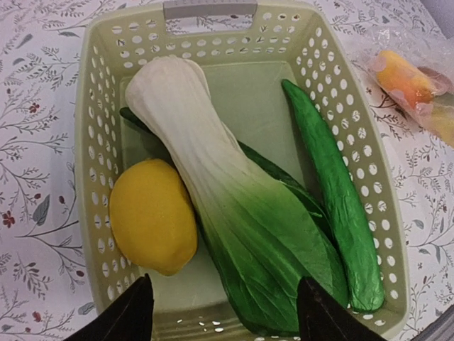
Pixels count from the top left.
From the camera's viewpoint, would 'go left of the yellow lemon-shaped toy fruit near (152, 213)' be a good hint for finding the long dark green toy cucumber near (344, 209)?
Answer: No
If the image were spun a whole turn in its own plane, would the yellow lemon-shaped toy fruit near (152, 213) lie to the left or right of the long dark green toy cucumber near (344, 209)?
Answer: Left
